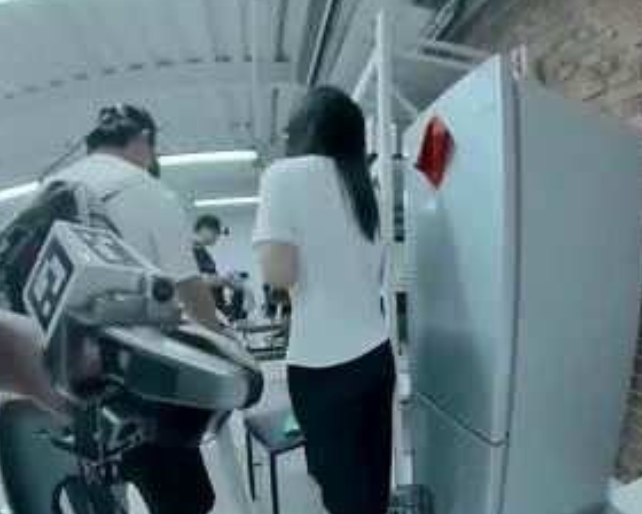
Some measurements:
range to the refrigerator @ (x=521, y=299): 63 cm
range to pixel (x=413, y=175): 100 cm
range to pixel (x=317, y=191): 83 cm
